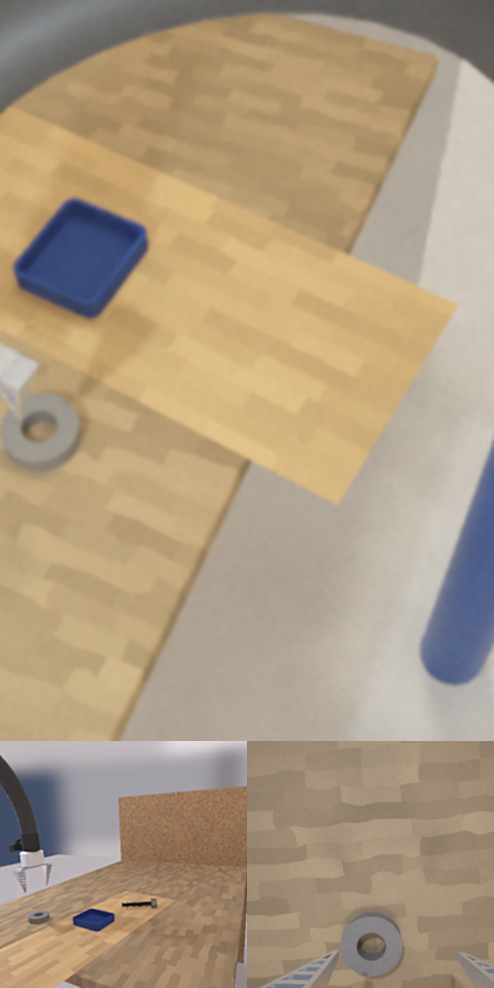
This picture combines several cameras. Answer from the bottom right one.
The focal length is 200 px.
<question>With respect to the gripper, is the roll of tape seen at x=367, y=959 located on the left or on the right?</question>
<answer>Left</answer>
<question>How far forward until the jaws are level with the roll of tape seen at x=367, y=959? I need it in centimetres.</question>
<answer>About 8.2 centimetres</answer>
